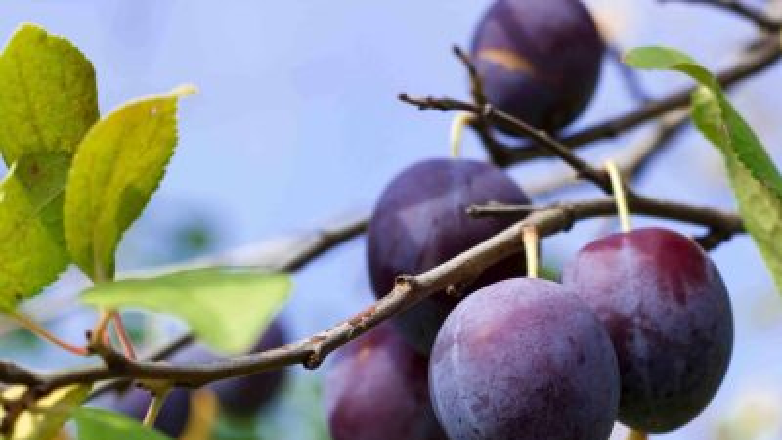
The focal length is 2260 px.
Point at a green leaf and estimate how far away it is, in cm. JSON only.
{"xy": [759, 196], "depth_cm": 44.7}
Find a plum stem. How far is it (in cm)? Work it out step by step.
Pixel: (618, 194)
Endpoints: (610, 161), (626, 231)
Apparent span = sqrt((626 - 610)**2 + (231 - 161)**2) = 72 px
True span ~ 1.4 cm
Depth = focal length * true span / apparent span = 2260 * 1.4 / 72 = 43.9 cm
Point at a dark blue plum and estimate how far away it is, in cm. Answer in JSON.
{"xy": [524, 384], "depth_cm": 39.8}
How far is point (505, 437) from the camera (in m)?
0.400
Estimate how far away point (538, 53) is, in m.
0.539
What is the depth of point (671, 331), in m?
0.417
